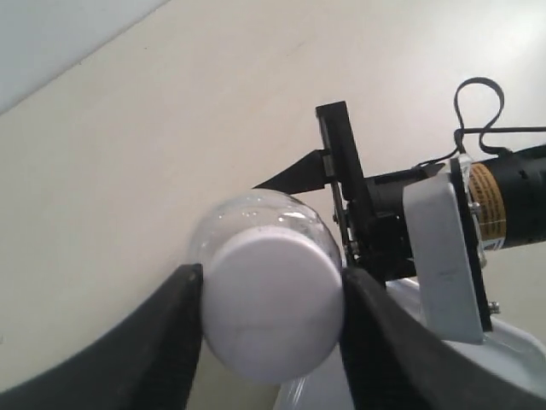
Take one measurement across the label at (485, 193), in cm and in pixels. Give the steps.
True size ≈ 5.1 cm
Endpoints: (478, 163), (499, 249)
Size in the image = √((499 − 478)² + (249 − 163)²) = 89 px
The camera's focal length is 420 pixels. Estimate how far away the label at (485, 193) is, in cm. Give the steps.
Depth = focal length × true size / size in the image = 420 × 5.1 / 89 = 24.1 cm
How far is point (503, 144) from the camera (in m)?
0.43
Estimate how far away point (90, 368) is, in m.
0.07
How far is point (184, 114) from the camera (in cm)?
39.9
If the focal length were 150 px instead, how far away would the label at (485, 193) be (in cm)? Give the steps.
Depth = focal length × true size / size in the image = 150 × 5.1 / 89 = 8.6 cm
